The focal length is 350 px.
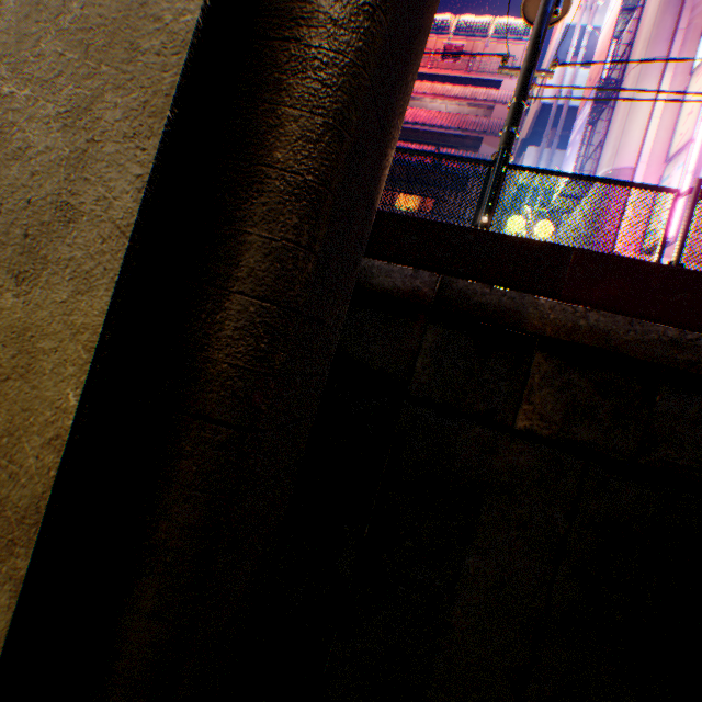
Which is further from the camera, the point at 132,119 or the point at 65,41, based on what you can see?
the point at 65,41

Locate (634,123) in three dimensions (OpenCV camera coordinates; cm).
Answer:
(1101, -884, 1363)

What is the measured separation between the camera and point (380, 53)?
2330 millimetres

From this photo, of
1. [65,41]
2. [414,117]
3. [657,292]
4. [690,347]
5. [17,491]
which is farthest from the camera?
[414,117]

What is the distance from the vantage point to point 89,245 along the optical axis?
193 centimetres

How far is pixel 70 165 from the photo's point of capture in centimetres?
200

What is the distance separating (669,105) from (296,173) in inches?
736

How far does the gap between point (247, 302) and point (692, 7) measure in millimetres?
21990

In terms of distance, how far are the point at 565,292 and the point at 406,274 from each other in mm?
1837

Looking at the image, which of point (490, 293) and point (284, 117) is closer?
point (284, 117)

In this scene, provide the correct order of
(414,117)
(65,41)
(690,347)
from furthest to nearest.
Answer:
(414,117)
(690,347)
(65,41)

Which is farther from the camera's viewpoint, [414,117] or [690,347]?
[414,117]

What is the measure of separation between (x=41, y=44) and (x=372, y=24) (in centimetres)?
203

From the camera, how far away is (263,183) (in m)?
2.16

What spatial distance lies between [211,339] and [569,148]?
2098 centimetres

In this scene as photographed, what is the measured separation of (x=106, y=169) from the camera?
194 centimetres

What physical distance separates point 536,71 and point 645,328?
20.3ft

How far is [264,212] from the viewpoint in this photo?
7.06 ft

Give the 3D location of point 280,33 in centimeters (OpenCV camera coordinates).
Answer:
(-45, -200, 221)

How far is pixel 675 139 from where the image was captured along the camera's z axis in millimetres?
12664

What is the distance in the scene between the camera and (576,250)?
4.05 m

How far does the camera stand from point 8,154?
6.94 feet

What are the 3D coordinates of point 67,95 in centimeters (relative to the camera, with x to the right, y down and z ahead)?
(-166, -149, 205)
